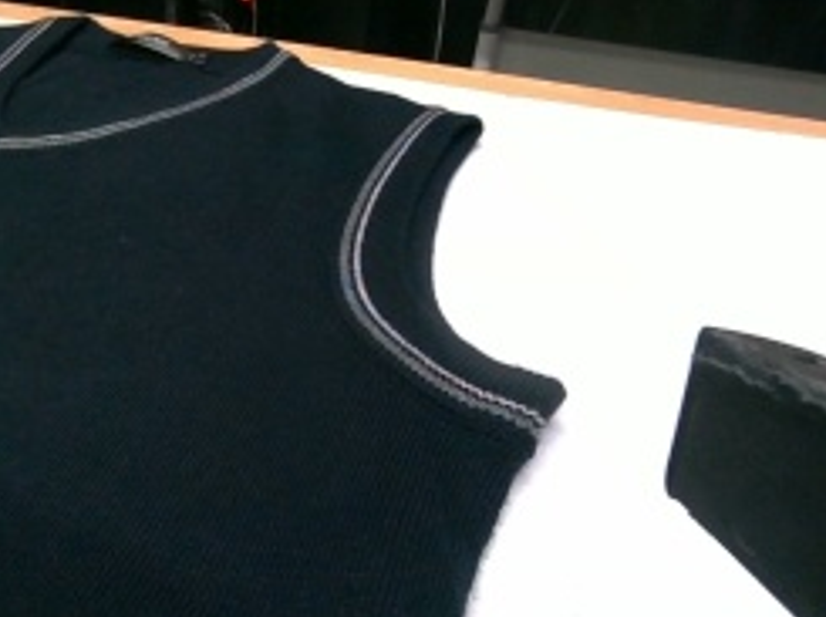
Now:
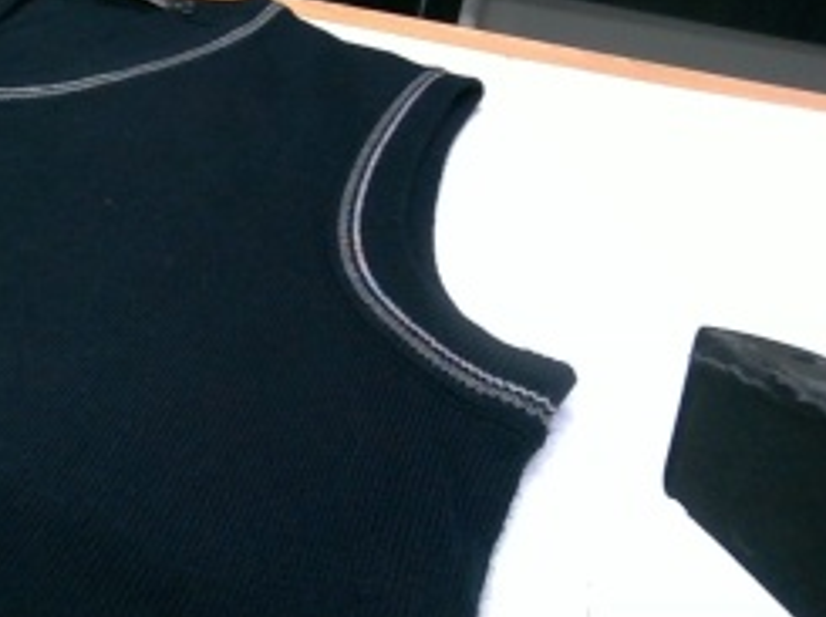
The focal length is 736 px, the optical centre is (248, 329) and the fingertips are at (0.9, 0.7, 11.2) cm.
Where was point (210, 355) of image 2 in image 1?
[215, 376]
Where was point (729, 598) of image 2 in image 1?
[723, 597]
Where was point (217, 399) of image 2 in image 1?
[221, 416]
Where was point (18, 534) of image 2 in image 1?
[33, 541]
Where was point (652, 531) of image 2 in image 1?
[649, 533]
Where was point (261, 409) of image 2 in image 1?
[262, 425]
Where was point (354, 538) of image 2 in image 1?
[347, 540]
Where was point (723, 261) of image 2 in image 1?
[720, 278]
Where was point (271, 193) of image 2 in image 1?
[276, 227]
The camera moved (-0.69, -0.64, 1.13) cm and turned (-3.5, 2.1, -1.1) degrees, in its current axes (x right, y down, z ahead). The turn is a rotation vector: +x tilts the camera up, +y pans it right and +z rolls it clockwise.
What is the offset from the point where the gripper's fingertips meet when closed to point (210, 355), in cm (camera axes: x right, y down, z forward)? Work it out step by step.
In image 1: (215, 376)
Lens distortion: small
Without the rotation = (215, 376) rotated by (3.5, -2.1, 1.1) degrees = (188, 330)
Shift in y = 330 - 355 = -25 px
Pixels from centre = 330 - 329 = 1 px
Depth = (focal length × move down - pixels from centre × move ahead) / shift = (736 × (-0.64) - 1 × 1.13) / (-25) = (-471.04 - 1.13) / (-25) = -472.17 / (-25) = 18.9 cm
Right of the camera = (x - centre x) × depth / focal length = (210 - 248) × 18.9 / 736 = -1.0 cm
Down from the camera = (y - centre y) × depth / focal length = (355 - 329) × 18.9 / 736 = 0.7 cm
From the fingertips = (right, down, depth) - fingertips = (-1.0, 0.7, 18.9) - (0.9, 0.7, 11.2) = (-1.9, 0.0, 7.7) cm
Would the fingertips close on that exact spot? no
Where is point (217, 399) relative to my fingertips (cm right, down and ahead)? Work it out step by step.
In image 1: (221, 416)
Lens distortion: small
Without the rotation = (221, 416) rotated by (3.5, -2.1, 1.1) degrees = (193, 370)
Shift in y = 370 - 399 = -29 px
Pixels from centre = 370 - 329 = 41 px
Depth = (focal length × move down - pixels from centre × move ahead) / shift = (736 × (-0.64) - 41 × 1.13) / (-29) = (-471.04 - 46.33) / (-29) = -517.37 / (-29) = 17.8 cm
Right of the camera = (x - centre x) × depth / focal length = (217 - 248) × 17.8 / 736 = -0.7 cm
Down from the camera = (y - centre y) × depth / focal length = (399 - 329) × 17.8 / 736 = 1.7 cm
From the fingertips = (right, down, depth) - fingertips = (-0.7, 1.7, 17.8) - (0.9, 0.7, 11.2) = (-1.6, 1.0, 6.6) cm
Would the fingertips close on that exact spot? no
